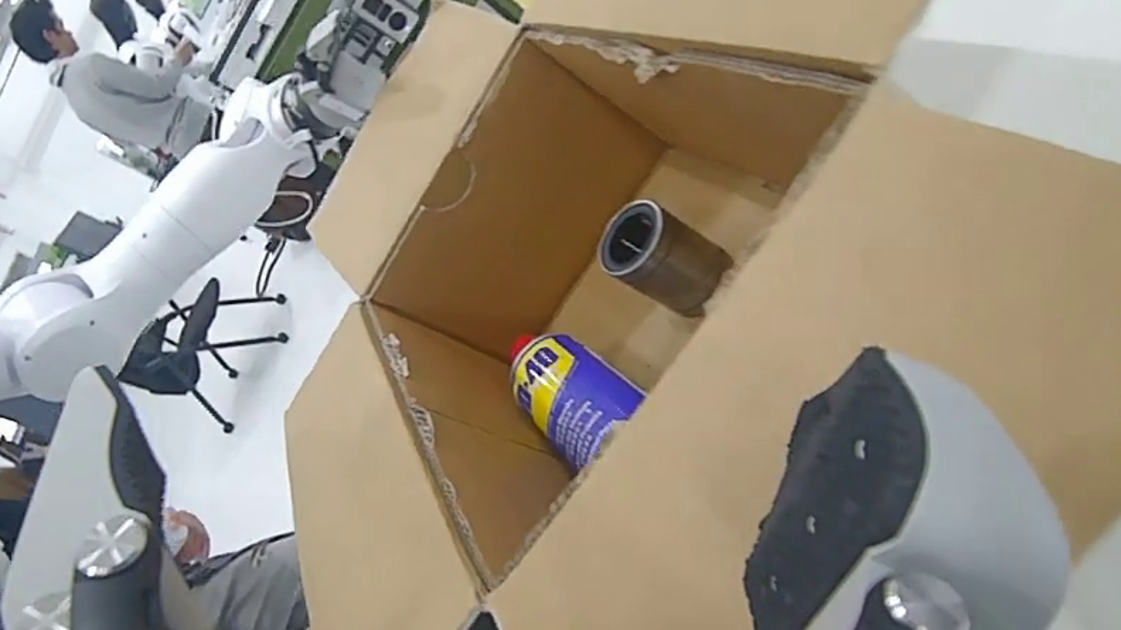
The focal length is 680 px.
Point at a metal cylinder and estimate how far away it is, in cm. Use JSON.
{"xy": [651, 251], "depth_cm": 39.8}
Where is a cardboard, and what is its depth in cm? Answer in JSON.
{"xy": [1093, 298], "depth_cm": 14.2}
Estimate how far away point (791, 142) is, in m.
0.329
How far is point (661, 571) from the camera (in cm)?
21.0
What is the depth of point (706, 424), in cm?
21.6
